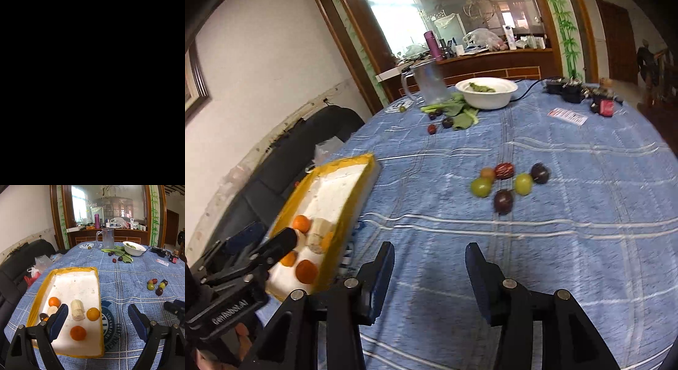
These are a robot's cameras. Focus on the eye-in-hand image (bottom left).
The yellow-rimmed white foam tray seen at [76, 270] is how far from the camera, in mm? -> 343 millimetres
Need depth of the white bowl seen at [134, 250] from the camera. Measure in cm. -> 42.0 centimetres
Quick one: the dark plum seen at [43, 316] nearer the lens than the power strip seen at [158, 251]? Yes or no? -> yes
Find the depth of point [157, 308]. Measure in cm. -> 19.1 centimetres
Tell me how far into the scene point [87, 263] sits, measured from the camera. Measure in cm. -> 42.9 centimetres
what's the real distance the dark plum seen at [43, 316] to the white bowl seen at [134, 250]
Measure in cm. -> 49.3 centimetres
